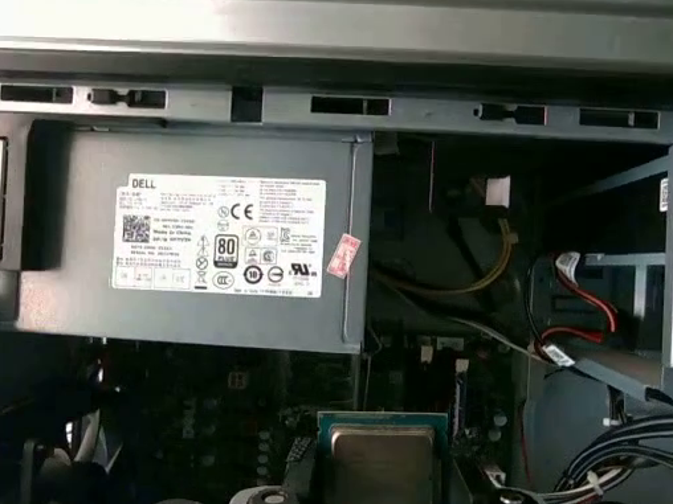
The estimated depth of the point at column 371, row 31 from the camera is 17.7cm.
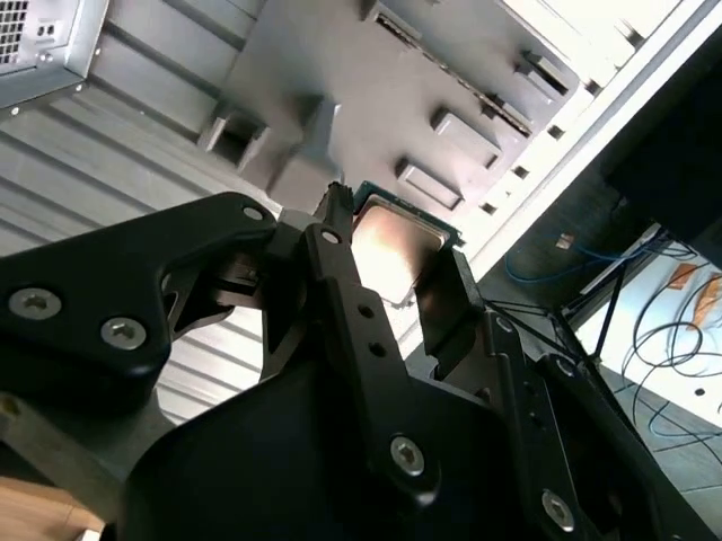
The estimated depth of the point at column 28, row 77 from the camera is 26.9cm.
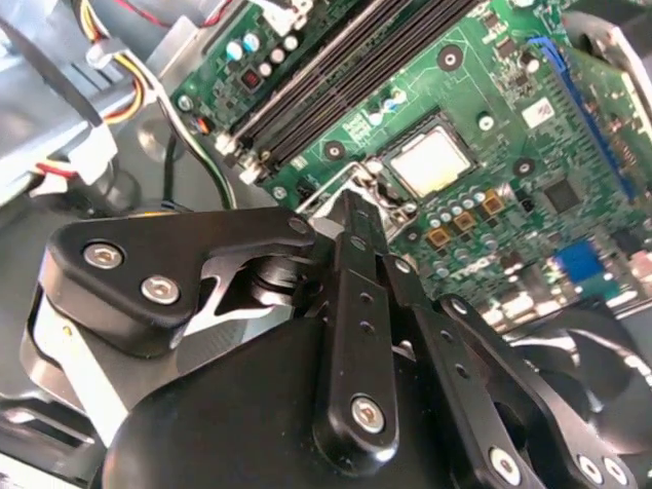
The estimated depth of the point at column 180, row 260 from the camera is 8.5cm.
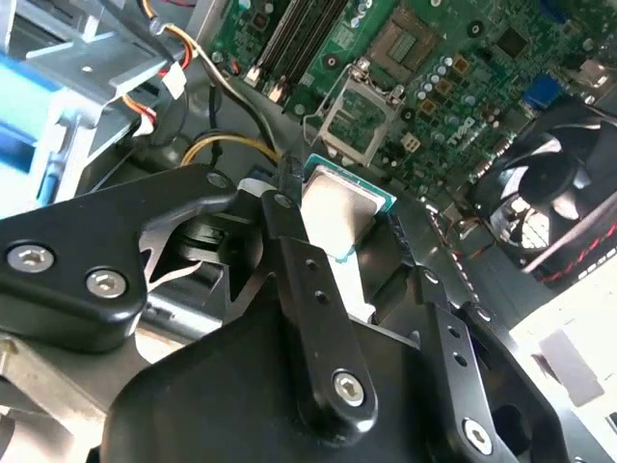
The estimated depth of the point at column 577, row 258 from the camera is 20.3cm.
